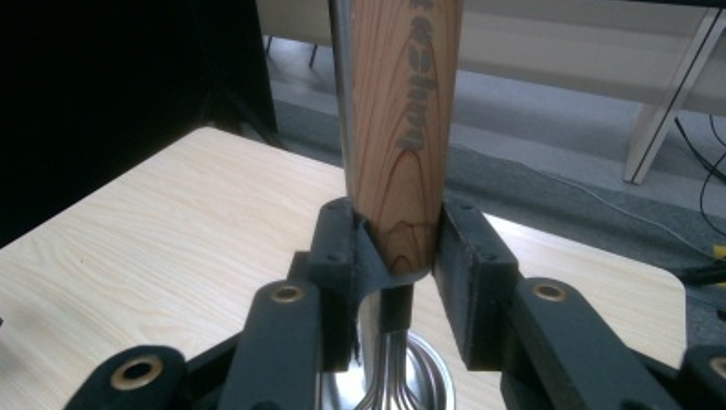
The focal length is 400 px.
In the depth comparison of pixel (326, 54) and pixel (318, 87), the closer one is pixel (318, 87).
Along the camera's viewing axis, pixel (318, 48) is 2.56 metres out.
The estimated depth of pixel (252, 193) from the camera is 0.60 metres.
Seen from the camera, pixel (609, 164) lies at a depth of 1.72 metres.
